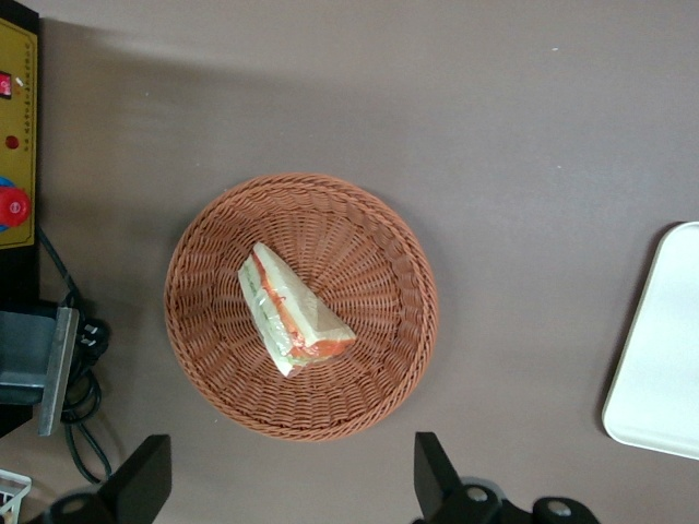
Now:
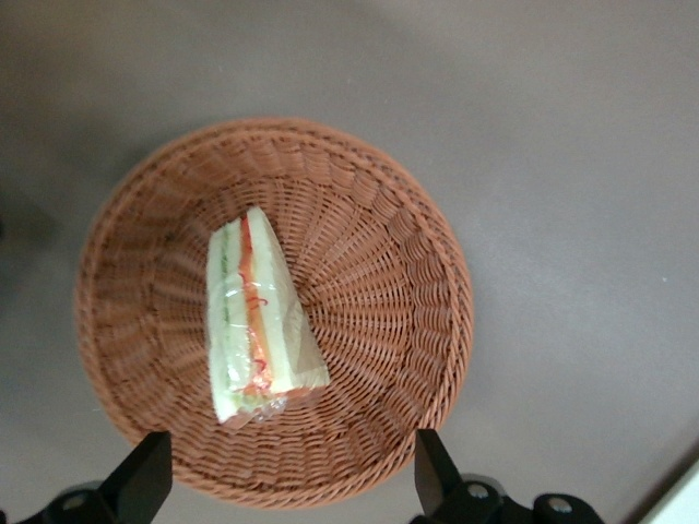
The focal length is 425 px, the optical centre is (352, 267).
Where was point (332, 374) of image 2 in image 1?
[356, 331]
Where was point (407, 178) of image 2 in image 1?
[341, 183]
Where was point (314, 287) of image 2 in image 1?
[317, 278]
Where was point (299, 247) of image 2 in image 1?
[296, 256]
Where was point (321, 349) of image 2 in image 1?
[340, 317]
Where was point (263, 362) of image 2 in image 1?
[296, 332]
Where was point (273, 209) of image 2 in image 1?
[269, 238]
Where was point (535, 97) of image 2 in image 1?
[408, 86]
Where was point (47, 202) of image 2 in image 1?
[130, 298]
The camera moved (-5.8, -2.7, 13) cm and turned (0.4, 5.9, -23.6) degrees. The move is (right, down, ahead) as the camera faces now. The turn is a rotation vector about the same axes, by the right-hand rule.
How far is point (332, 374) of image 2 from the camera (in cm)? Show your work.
Match in image 1: (356, 331)
Lens distortion: small
Corrected for the turn = (356, 331) rotated by (-0.4, -5.9, 23.6) degrees = (286, 322)
Parallax in y = 322 - 374 = -52 px
Pixels from centre = 322 - 267 = 55 px
Depth = (focal length * move down - pixels from centre * move ahead) / parallax = (425 * (-2.7) - 55 * 13) / (-52) = (-1147.5 - 715) / (-52) = -1862.5 / (-52) = 35.8 cm
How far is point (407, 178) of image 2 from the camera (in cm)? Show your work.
Match in image 1: (341, 183)
Lens distortion: small
Corrected for the turn = (341, 183) rotated by (-0.4, -5.9, 23.6) degrees = (332, 179)
Parallax in x = 332 - 407 = -75 px
Pixels from centre = 332 - 352 = -20 px
Depth = (focal length * move right - pixels from centre * move ahead) / parallax = (425 * (-5.8) - (-20) * 13) / (-75) = (-2465 - (-260)) / (-75) = -2205 / (-75) = 29.4 cm
